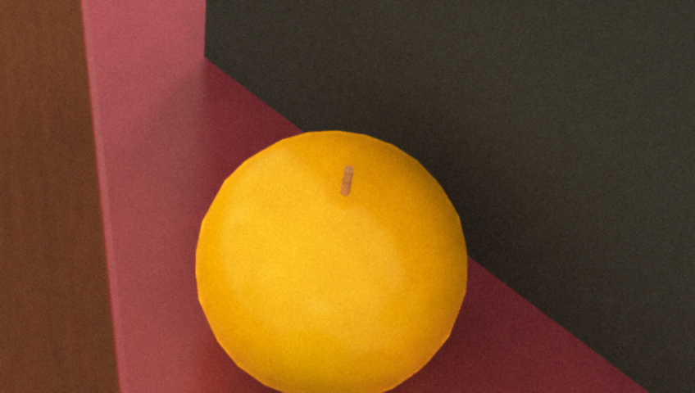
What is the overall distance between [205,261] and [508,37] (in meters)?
0.102

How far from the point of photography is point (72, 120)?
5.262ft

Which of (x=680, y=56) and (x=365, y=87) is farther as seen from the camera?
(x=365, y=87)

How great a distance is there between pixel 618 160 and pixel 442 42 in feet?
0.199

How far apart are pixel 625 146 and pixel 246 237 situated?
103mm

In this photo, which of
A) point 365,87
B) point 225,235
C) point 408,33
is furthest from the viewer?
point 365,87

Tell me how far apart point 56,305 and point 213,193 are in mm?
1054

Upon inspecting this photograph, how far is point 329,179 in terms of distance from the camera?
1.184 ft

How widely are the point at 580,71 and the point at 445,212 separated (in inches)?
2.13

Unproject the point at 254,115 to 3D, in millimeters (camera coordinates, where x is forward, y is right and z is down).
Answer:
(463, -32, -28)

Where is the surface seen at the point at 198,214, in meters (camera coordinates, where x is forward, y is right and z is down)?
(0.436, -0.048, 0.006)

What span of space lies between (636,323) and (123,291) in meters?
0.156

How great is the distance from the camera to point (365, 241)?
353mm

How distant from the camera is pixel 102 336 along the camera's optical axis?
1439 mm

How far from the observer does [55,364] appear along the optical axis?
55.62 inches

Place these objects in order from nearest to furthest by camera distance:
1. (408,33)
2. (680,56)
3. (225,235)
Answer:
(680,56)
(225,235)
(408,33)

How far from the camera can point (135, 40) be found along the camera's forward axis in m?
0.477

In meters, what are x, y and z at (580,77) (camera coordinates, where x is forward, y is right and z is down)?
(0.353, 0.061, -0.031)

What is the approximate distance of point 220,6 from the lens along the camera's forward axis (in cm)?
44.9

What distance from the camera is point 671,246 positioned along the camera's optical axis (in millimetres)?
368

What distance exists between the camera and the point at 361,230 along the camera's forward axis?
35.4 cm

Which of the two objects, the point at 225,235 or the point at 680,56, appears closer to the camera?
the point at 680,56

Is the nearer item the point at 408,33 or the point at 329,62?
the point at 408,33
